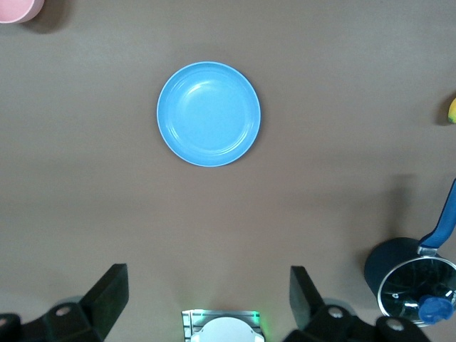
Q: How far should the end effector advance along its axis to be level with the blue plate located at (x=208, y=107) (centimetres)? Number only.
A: 39
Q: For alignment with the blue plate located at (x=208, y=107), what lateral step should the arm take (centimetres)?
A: left by 3
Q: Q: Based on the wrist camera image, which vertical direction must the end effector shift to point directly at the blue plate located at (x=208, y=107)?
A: up
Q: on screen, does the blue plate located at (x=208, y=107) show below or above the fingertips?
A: above
